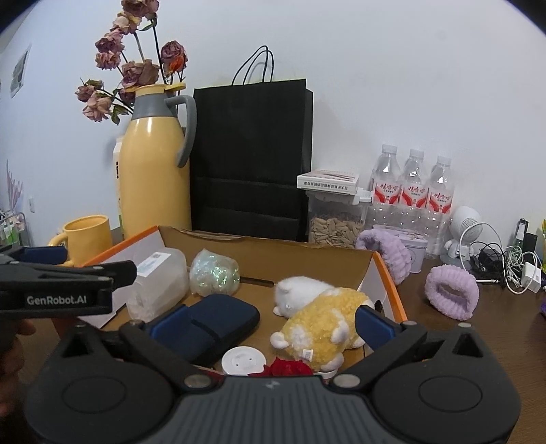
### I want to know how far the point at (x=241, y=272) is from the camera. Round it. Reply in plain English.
About 37 cm.

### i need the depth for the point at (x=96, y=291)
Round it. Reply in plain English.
Roughly 12 cm.

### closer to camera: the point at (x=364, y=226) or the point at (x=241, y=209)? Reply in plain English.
Looks like the point at (x=364, y=226).

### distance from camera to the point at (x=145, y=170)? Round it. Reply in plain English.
Roughly 37 cm from the viewpoint.

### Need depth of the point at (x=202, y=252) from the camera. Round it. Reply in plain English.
Approximately 31 cm.

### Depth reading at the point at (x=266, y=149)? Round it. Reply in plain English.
About 45 cm.

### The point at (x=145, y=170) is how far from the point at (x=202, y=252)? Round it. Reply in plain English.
roughly 20 cm

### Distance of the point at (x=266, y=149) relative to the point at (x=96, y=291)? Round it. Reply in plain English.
Roughly 40 cm in a straight line.

